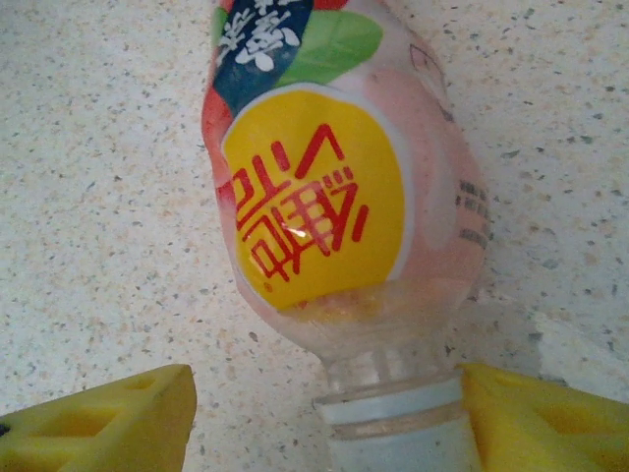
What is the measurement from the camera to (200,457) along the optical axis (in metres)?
0.137

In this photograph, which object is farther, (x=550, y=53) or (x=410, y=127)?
(x=550, y=53)

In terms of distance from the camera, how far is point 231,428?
135 millimetres

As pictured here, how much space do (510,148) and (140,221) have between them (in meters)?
0.154

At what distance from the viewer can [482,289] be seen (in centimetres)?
11.6

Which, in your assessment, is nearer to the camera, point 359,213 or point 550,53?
point 359,213

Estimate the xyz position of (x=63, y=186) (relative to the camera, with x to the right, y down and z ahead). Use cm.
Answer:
(-13.5, -2.9, 20.3)

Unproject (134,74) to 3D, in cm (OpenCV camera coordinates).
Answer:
(-9.7, -8.9, 20.4)

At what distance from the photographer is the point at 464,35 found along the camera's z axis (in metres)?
0.138

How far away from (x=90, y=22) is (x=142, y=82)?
0.249 feet

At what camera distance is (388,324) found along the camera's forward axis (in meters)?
0.071

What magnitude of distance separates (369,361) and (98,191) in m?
0.175

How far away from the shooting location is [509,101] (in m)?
0.126

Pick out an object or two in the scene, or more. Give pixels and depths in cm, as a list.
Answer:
- yellow disc (314,206): 6.8 cm

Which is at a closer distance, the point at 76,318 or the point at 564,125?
the point at 564,125

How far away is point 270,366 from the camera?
0.135m

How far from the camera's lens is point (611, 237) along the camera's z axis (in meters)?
0.107
